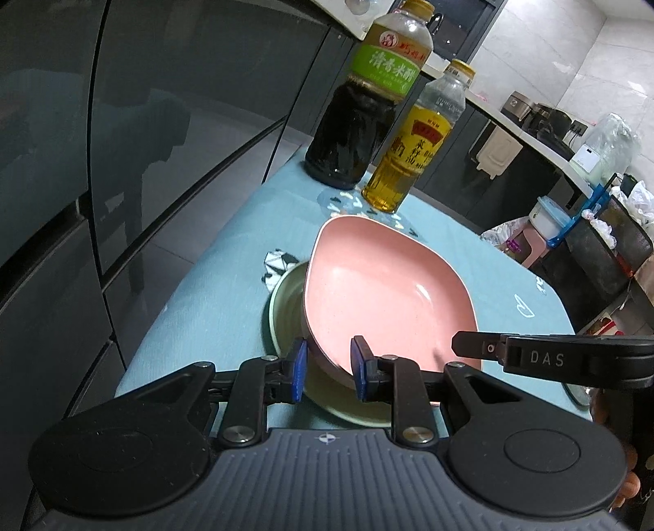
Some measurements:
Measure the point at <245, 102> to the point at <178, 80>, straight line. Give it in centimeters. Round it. 23 cm
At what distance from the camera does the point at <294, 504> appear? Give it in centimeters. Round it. 4 cm
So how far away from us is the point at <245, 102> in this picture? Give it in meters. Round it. 0.43 m
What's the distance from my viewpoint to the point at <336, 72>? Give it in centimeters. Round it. 129 cm
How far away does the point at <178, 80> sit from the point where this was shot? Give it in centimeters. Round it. 22 cm
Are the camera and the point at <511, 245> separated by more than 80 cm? yes
